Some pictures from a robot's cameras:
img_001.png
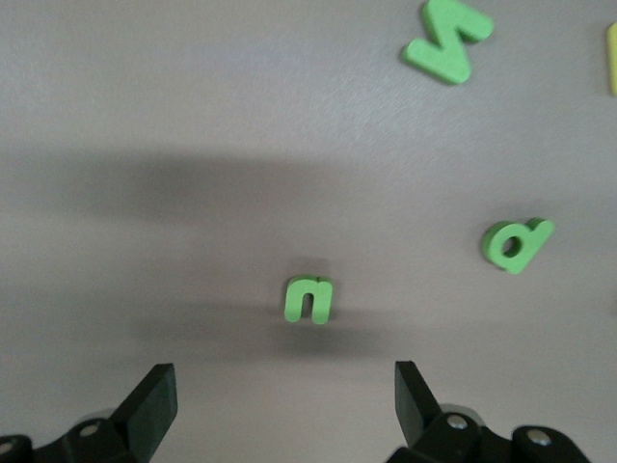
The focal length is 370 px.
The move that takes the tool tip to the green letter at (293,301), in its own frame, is 3 mm to the right, 22 mm up and 29 mm forward.
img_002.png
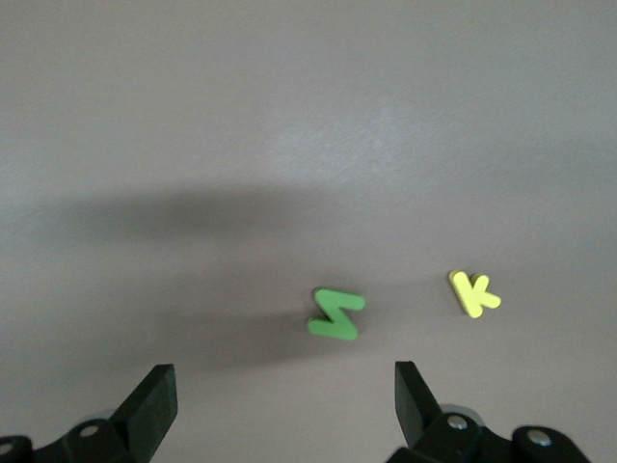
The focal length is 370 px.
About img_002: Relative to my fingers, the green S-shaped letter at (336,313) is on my right.
